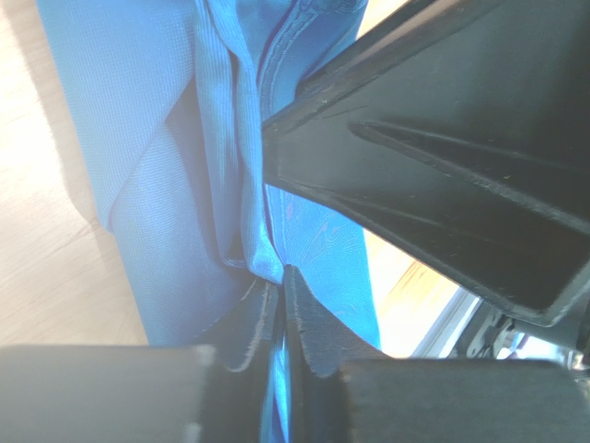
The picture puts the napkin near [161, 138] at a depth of 10.5 cm.
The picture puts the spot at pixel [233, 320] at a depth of 9.1 cm.
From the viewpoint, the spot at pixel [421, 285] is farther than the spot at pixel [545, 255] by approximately 18.2 cm.
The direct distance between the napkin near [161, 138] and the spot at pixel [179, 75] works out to 1.7 cm.
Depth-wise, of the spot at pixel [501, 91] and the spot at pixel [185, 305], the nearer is the spot at pixel [501, 91].
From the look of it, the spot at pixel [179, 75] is 10.2 cm from the camera.
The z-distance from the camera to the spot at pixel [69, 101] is 9.0 cm.
